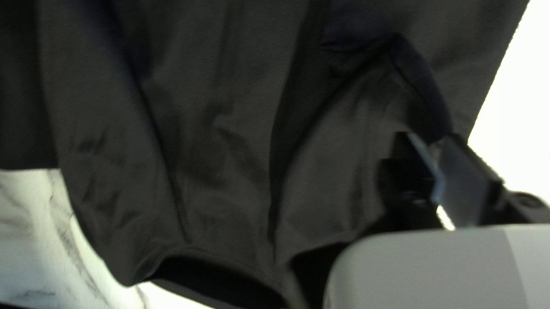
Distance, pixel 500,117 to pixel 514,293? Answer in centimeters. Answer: 19.1
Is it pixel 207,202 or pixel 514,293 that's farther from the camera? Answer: pixel 207,202
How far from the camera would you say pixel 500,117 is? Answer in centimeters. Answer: 21.5
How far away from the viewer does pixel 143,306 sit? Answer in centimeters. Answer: 37.1
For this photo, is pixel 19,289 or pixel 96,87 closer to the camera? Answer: pixel 96,87
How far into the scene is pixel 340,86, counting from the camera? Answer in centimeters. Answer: 20.5
